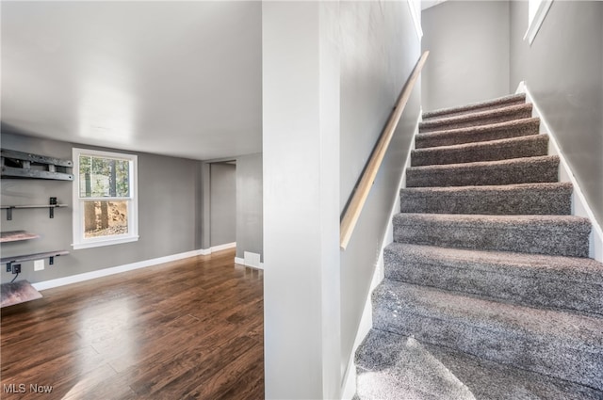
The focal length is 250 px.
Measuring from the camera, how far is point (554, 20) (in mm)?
1678

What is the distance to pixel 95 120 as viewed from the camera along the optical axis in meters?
2.57

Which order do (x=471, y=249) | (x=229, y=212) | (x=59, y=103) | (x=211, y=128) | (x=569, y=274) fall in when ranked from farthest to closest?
(x=229, y=212) > (x=211, y=128) > (x=59, y=103) > (x=471, y=249) > (x=569, y=274)

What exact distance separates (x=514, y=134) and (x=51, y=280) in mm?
5707

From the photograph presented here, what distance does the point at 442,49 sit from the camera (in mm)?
3771

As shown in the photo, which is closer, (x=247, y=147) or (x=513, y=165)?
(x=513, y=165)

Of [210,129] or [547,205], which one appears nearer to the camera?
[547,205]

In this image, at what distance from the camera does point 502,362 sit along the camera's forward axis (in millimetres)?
993

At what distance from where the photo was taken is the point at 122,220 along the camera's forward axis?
4320 mm

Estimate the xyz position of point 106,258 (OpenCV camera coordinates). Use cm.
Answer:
(-320, 96, 408)

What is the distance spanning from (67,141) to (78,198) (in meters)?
0.83

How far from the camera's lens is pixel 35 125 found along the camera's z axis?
276 centimetres

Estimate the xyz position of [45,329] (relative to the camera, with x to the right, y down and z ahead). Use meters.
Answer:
(-2.48, 1.26, 2.40)

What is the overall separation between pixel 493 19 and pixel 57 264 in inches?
275

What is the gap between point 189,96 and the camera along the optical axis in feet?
6.72

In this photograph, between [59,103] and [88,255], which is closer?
[59,103]

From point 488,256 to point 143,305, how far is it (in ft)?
11.2

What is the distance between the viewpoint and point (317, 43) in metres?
0.74

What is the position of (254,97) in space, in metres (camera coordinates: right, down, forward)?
(-0.39, -0.87, 2.09)

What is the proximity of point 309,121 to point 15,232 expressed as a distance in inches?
171

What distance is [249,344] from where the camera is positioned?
6.95ft

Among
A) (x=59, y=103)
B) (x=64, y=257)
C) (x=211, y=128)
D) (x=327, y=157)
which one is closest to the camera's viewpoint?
(x=327, y=157)

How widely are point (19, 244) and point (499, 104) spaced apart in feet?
19.5
